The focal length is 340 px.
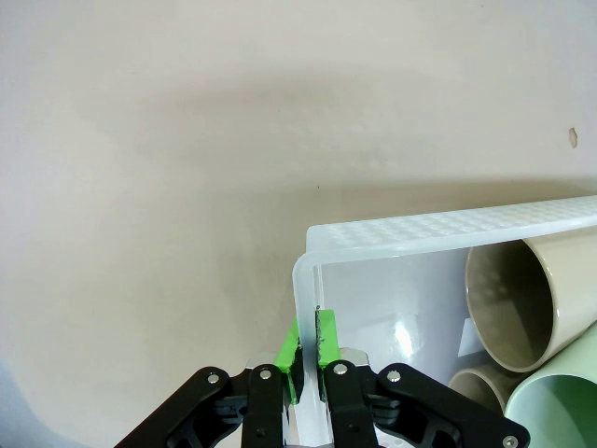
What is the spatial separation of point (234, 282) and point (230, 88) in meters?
0.128

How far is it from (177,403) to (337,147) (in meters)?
0.164

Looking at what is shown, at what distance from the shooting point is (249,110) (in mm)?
196

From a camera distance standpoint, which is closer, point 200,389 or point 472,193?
point 200,389

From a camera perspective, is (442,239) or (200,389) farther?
(442,239)

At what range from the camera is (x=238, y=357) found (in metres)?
0.248

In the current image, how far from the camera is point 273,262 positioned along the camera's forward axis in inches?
8.79

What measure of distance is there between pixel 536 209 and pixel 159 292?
0.260 meters

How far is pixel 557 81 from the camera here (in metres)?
0.177

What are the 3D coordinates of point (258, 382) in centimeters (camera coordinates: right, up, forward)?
(-1.2, -4.6, 9.4)

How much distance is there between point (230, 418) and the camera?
0.094m

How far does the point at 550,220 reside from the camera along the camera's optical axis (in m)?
0.128

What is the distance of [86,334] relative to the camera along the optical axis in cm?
25.2

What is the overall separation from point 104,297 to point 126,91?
0.159m

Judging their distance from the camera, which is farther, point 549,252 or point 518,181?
point 518,181

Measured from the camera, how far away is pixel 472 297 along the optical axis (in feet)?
0.676

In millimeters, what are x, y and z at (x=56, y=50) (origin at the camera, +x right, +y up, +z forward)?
(-183, 134, 183)

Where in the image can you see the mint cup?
[560,411]
